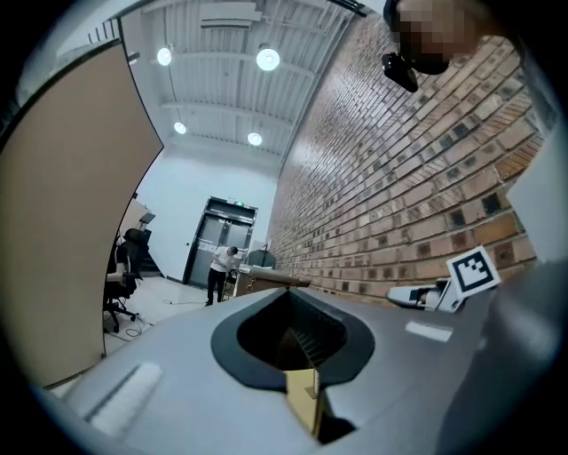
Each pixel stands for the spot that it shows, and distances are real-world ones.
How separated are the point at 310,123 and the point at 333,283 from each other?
2.687m

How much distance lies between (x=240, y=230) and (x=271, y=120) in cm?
376.6

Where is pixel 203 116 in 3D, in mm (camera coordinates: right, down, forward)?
(-2865, -3873, 3524)

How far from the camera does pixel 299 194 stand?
1774mm

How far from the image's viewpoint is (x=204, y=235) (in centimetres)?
392.7

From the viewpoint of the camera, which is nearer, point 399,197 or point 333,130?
point 399,197

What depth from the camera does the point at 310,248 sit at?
108.4 centimetres

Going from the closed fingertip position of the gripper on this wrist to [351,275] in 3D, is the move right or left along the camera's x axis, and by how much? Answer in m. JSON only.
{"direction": "right", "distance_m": 0.309}

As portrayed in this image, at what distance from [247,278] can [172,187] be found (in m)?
5.041

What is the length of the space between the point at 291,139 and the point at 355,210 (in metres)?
4.450

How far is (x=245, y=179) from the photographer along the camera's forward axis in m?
4.679

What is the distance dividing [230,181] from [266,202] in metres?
1.515

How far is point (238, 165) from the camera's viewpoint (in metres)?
4.706

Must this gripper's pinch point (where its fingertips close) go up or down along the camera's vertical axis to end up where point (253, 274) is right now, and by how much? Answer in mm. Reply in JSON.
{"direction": "down", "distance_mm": 195}

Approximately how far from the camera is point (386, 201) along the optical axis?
476 millimetres

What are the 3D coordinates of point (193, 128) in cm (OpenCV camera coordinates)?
(-356.3, -380.6, 391.7)

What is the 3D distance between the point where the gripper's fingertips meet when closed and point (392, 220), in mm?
520

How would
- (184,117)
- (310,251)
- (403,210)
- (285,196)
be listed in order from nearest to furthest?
(403,210) → (310,251) → (285,196) → (184,117)

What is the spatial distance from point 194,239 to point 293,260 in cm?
366.8

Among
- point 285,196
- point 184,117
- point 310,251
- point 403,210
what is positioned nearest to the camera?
point 403,210

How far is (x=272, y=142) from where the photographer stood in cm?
471.9

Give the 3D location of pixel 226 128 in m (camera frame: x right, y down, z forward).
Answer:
(-2.142, -3.621, 4.089)

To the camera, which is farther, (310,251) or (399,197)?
(310,251)

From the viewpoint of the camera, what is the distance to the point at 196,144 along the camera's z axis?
431.3 centimetres

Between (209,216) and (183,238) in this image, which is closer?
(183,238)

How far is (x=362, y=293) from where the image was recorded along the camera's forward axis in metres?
0.480

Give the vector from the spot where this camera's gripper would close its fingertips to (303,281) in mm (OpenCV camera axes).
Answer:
(104, 267, 630)
